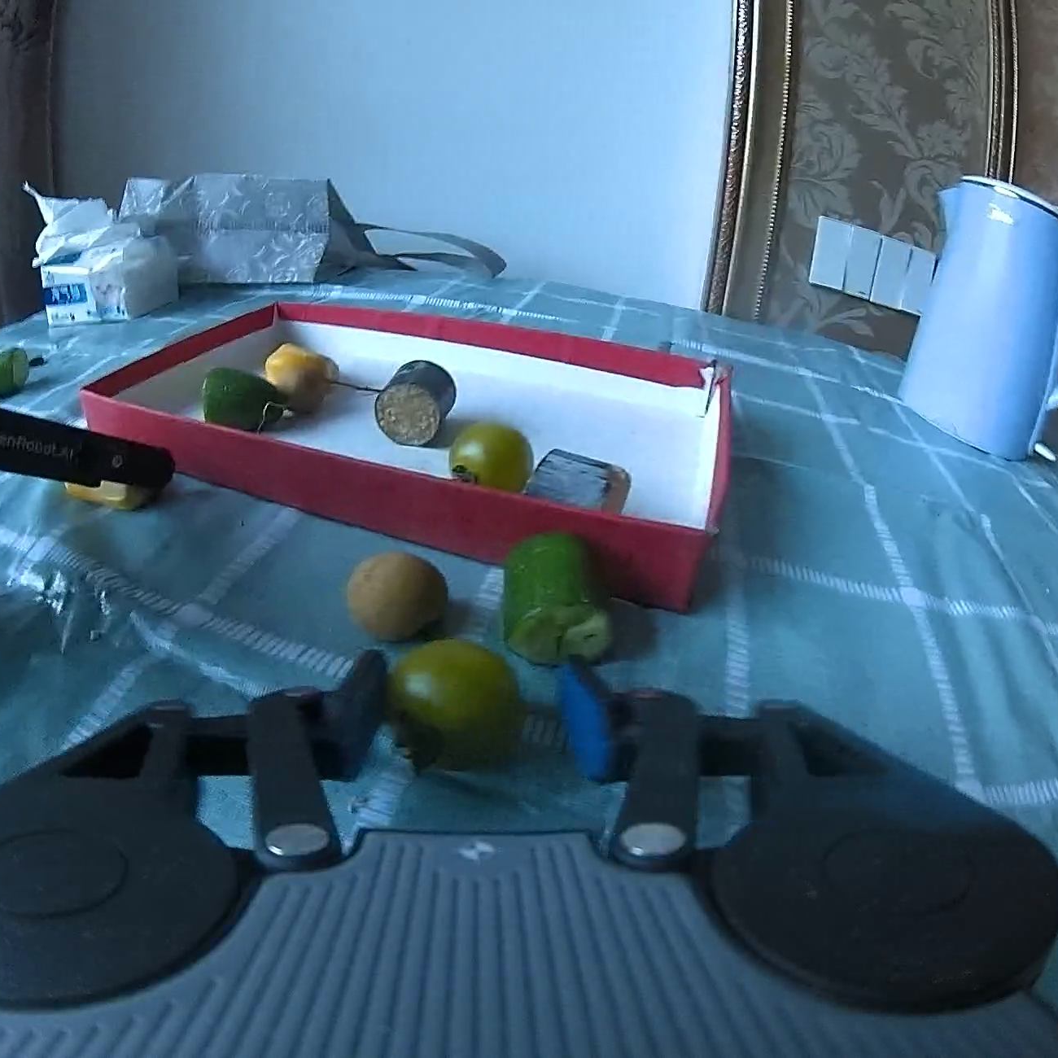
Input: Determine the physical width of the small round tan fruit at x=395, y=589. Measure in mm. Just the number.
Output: 29
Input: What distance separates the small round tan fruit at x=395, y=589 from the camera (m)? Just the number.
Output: 0.178
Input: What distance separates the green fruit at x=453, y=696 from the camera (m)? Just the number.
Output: 0.121
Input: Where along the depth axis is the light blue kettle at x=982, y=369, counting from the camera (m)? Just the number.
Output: 0.361
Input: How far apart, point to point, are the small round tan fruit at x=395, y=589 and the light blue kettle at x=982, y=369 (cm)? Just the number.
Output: 50.2
